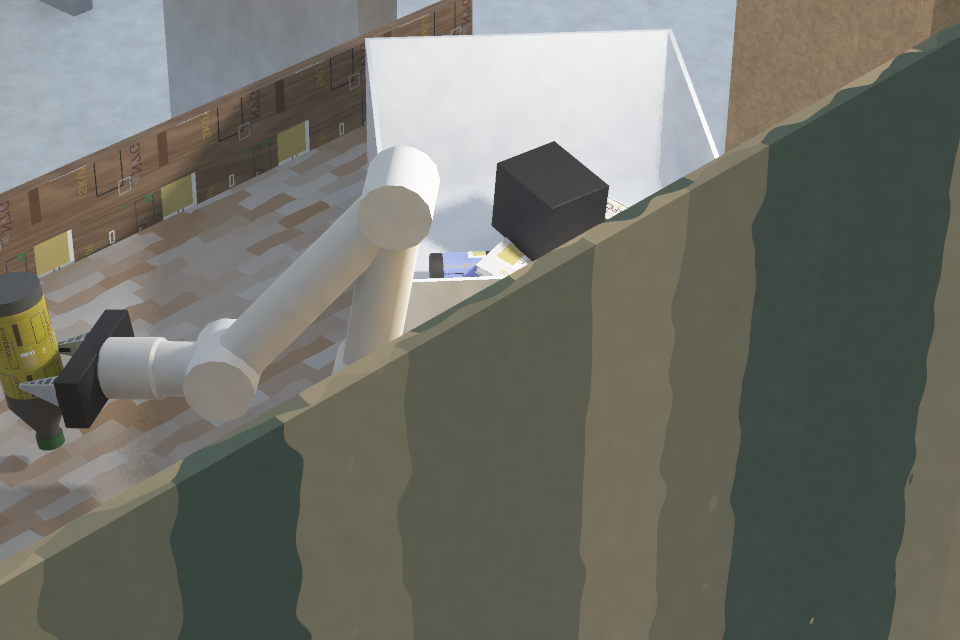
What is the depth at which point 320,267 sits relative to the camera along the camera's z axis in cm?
228.0

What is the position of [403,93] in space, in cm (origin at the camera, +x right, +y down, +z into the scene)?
(-10.0, -29.6, 293.7)

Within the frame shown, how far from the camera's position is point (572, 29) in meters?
5.593

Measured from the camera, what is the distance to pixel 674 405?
6.786 feet

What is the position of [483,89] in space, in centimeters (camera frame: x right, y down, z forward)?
(0.5, -30.2, 294.4)

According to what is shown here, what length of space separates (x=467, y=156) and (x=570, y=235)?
0.324 metres

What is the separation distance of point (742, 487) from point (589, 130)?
2.870 feet

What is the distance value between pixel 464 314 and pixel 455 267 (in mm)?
984

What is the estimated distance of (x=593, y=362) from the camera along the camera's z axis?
6.349 ft

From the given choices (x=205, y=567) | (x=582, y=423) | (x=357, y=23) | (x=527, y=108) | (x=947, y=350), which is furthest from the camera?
(x=357, y=23)

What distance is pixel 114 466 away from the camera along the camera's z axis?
2480 mm

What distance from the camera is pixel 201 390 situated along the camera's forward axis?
7.644 ft

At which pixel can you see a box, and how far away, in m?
(546, 199), 2.682 m

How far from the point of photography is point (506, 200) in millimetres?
2745

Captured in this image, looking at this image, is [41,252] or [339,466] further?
[41,252]

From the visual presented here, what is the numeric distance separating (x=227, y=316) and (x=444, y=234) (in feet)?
1.075

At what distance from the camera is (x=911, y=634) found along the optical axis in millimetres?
2710

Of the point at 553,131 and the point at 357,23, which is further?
the point at 357,23
